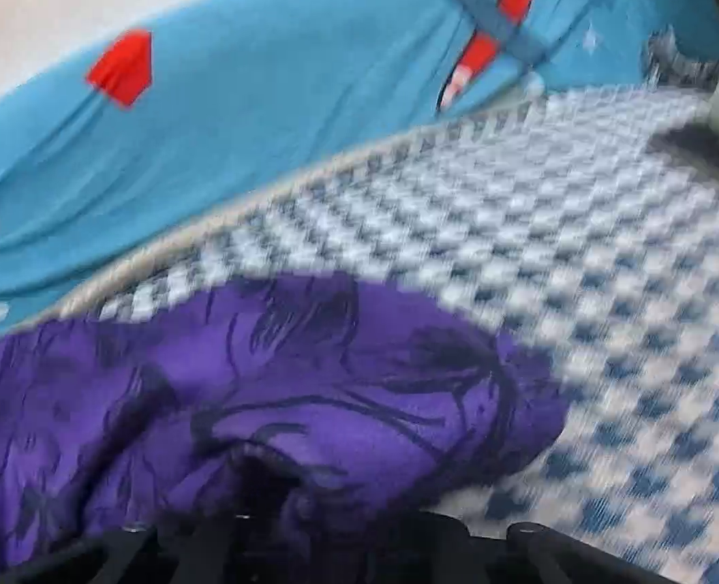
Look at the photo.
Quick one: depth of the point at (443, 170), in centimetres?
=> 33.6 cm.
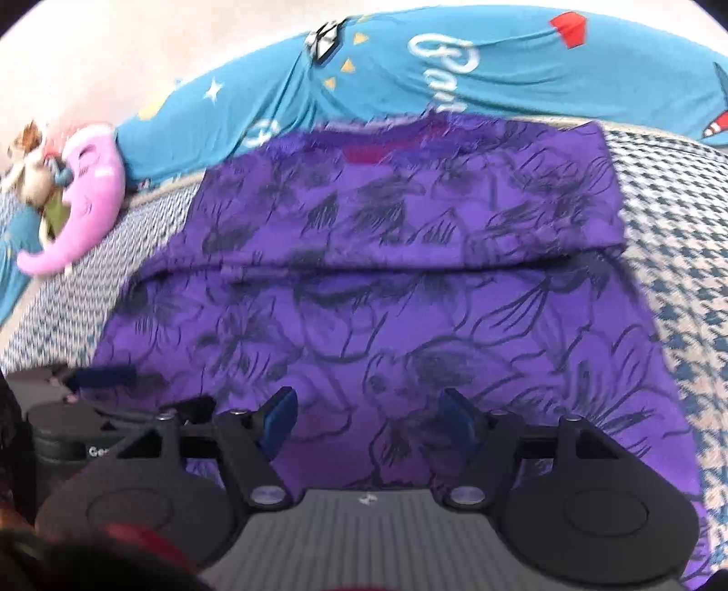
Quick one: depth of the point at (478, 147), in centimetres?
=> 30.0 cm.
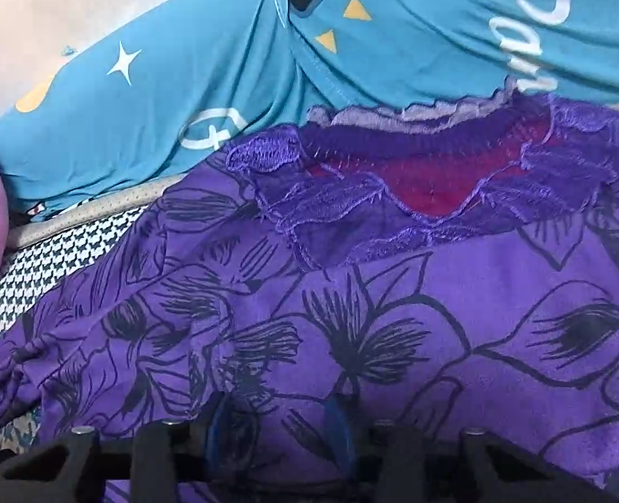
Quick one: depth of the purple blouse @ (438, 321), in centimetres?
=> 15.9 cm.
